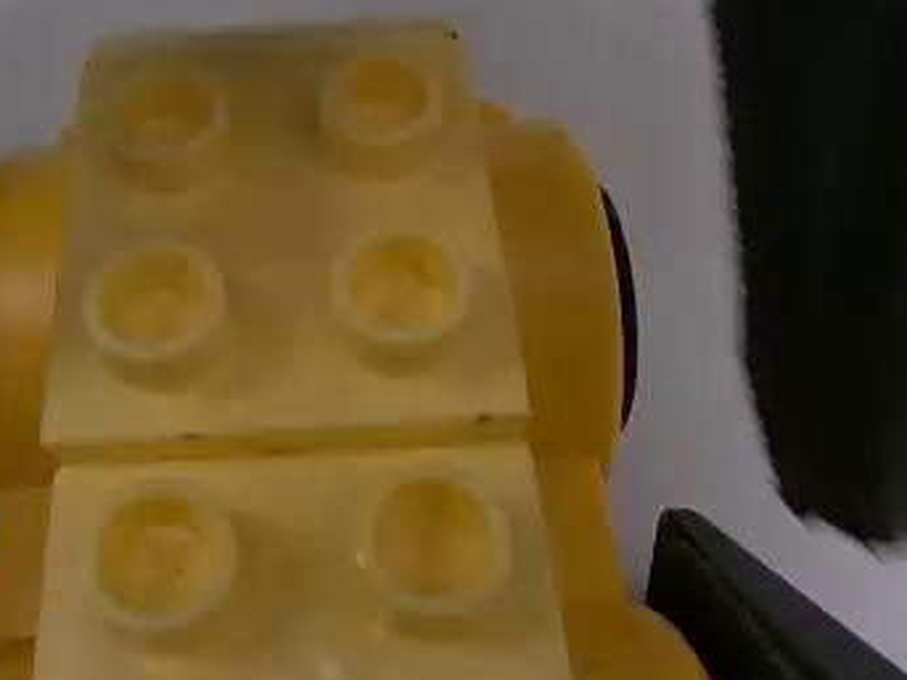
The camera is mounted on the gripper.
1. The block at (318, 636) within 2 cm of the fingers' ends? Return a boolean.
false
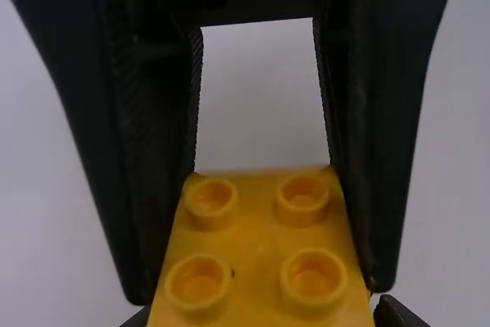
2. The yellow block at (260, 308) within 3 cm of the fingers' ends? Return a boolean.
false
